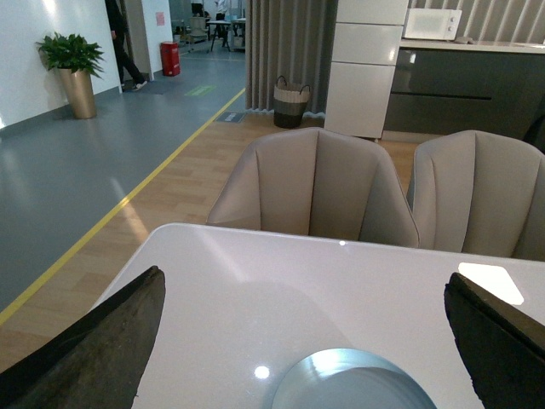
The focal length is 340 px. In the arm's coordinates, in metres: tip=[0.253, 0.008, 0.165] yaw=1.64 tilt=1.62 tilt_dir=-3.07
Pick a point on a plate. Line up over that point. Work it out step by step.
Plate: at (354, 384)
Where the gripper would land: below the image
Offset right in the image: about 0.108 m
Offset up in the image: about 0.204 m
Image right, in the arm's axes = (cos(yaw), sin(yaw)) = (cos(1.64), sin(1.64)) = (-0.069, 0.998)
Image up, in the arm's axes = (-sin(yaw), cos(yaw)) = (-0.998, -0.069)
Move = offset right * image right + offset up * image up = 0.108 * (-0.069, 0.998) + 0.204 * (-0.998, -0.069) = (-0.211, 0.094) m
Target = tip + move = (0.253, 0.008) + (-0.211, 0.094) = (0.042, 0.102) m
Length of the move = sqrt((-0.211)^2 + 0.094^2) = 0.231 m
Lined up before the move (within 0.02 m)? 0.231 >= 0.02, so no
